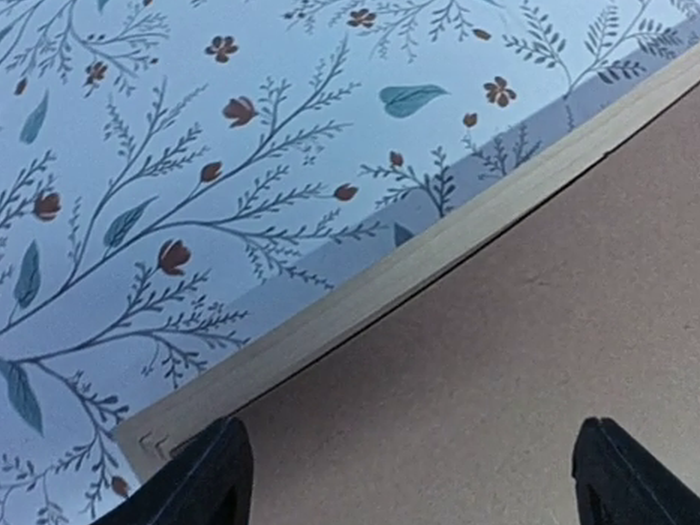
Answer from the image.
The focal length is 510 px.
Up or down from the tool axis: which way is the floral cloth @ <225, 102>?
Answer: You'd move up.
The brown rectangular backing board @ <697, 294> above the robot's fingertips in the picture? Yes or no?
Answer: Yes.
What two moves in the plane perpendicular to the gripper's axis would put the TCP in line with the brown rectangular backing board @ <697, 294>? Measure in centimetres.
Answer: Move 12.3 centimetres right and 3.8 centimetres down.
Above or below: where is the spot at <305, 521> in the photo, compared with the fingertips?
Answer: In the photo, the spot at <305, 521> is below the fingertips.
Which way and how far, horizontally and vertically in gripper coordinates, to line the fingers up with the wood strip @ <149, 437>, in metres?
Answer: It's 0.094 metres left and 0.057 metres down in the gripper's frame.
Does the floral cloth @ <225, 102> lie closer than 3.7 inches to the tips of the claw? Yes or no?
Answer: No
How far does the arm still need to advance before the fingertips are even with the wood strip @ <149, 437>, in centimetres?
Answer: About 3.5 centimetres along the axis.
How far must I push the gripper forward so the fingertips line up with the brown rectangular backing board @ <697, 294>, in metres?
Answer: About 0.095 metres.
